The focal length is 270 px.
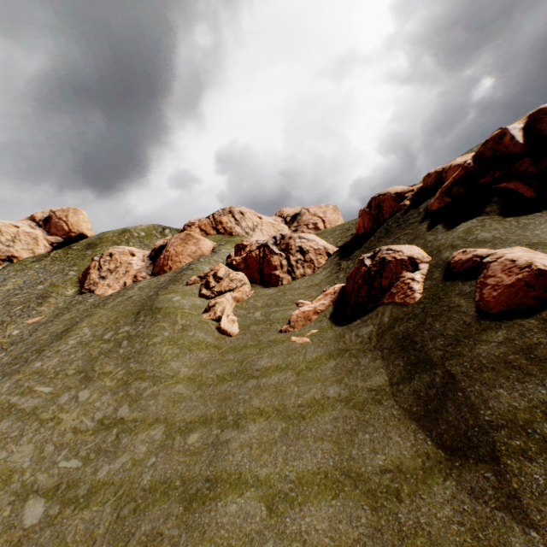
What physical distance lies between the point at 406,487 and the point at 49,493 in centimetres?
1440

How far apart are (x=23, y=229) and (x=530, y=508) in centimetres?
8786

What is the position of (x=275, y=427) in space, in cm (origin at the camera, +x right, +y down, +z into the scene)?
(9, 621, 1101)

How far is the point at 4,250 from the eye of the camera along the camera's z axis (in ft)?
199

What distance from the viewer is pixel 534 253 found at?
10812 millimetres

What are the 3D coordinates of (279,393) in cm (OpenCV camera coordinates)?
(30, 568, 1293)

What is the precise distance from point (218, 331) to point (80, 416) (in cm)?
960

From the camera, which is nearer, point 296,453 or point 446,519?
point 446,519

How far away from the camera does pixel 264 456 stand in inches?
389

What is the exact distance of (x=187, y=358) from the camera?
18.7m

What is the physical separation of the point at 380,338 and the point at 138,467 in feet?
39.6

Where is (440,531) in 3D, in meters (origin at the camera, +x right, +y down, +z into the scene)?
(3.73, 5.76, 6.11)

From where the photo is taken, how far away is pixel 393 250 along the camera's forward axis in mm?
16281

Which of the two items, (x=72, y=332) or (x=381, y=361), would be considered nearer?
(x=381, y=361)

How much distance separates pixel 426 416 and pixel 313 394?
4.68 metres

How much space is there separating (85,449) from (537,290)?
20295 mm

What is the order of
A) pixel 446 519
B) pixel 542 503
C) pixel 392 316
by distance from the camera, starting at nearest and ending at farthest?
pixel 542 503 < pixel 446 519 < pixel 392 316

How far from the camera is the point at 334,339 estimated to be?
1530 cm

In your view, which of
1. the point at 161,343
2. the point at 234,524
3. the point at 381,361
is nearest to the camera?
the point at 234,524

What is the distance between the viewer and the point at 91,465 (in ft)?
41.0

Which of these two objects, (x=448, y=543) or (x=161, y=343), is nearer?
(x=448, y=543)

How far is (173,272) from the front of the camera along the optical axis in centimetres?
3481

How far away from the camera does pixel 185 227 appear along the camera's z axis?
6538cm
